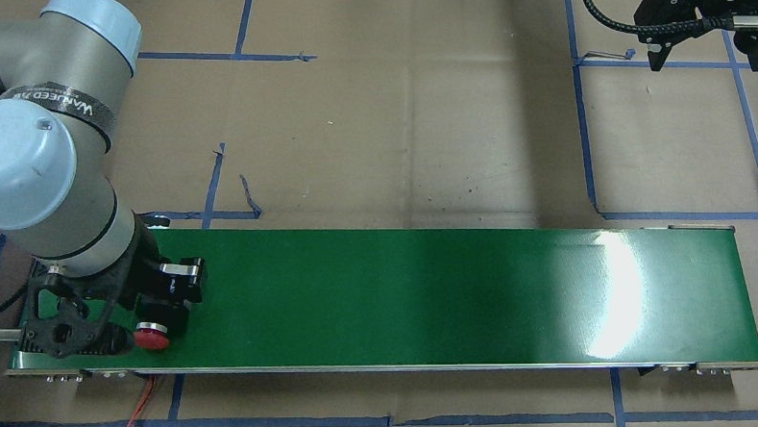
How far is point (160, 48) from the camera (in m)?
0.962
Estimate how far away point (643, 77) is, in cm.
98.0
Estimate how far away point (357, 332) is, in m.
0.714
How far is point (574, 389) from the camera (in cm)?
76.0
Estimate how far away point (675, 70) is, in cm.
98.7
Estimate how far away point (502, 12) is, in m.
1.029
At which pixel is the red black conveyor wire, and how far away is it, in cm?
(150, 381), 73.3 cm
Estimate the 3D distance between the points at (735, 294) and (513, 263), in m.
0.251
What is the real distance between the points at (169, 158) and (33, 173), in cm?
46.6
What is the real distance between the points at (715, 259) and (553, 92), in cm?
31.5
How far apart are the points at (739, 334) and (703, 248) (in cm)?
9.9
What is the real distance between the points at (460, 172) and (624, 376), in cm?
31.8
